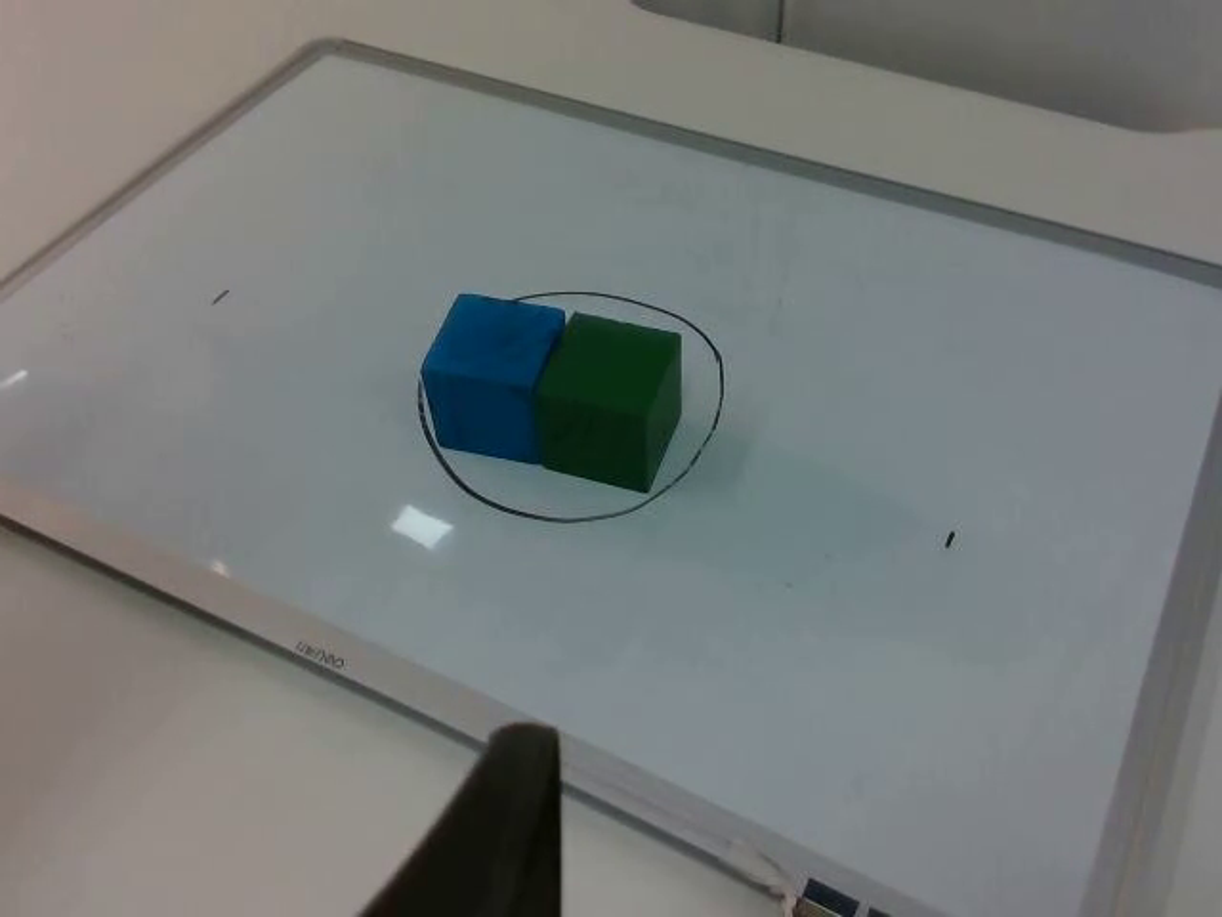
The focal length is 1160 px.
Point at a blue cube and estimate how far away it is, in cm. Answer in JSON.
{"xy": [485, 362], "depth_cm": 48.0}
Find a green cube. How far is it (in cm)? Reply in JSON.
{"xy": [608, 396], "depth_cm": 46.6}
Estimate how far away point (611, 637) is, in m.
0.452
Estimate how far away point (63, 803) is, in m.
0.418
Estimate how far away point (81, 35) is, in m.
0.787
